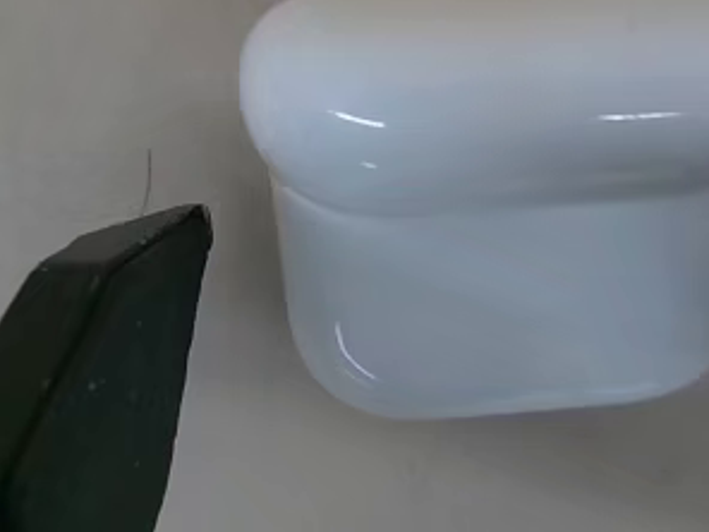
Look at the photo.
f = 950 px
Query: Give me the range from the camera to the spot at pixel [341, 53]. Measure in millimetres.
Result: That's 77 millimetres.
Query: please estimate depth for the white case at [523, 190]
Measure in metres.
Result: Somewhere near 0.083 metres.
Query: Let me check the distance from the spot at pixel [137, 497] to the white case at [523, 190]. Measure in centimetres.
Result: My estimate is 4.2 centimetres.
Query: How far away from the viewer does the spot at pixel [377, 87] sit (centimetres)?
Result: It's 7.7 centimetres away.
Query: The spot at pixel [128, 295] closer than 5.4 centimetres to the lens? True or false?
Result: false
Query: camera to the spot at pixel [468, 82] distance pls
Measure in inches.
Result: Its depth is about 3.0 inches.
